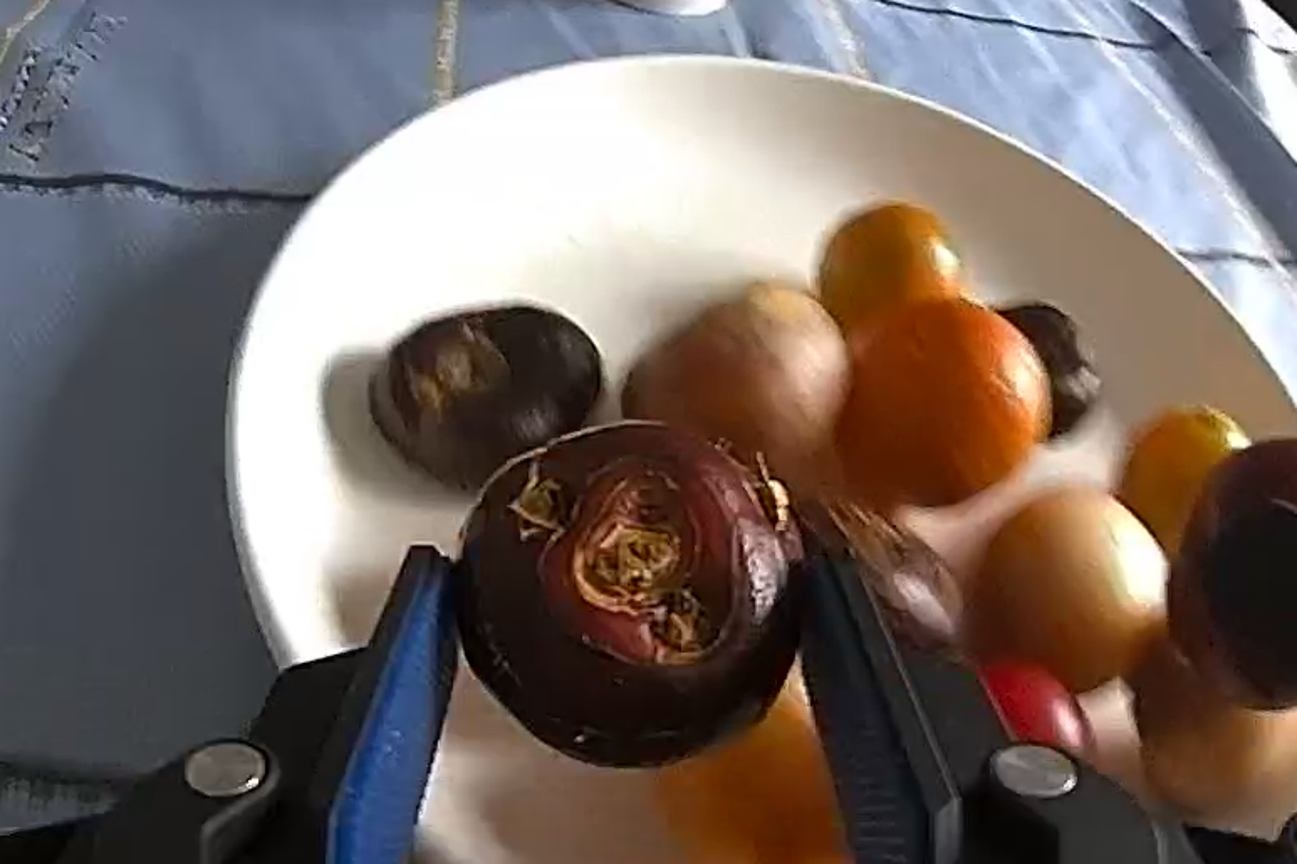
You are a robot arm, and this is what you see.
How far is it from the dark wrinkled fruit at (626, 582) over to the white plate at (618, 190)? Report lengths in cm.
A string stretched from the dark wrinkled fruit at (626, 582) to the white plate at (618, 190) would measure 17.7 cm.
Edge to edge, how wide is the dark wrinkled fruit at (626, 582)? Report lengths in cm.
Edge to edge, the dark wrinkled fruit at (626, 582) spans 3.9 cm.
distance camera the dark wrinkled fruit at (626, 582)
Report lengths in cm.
Seen from the camera, the dark wrinkled fruit at (626, 582) lies at a depth of 11.1 cm.
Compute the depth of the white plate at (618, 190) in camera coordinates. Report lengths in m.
The white plate at (618, 190) appears at a camera distance of 0.275 m.
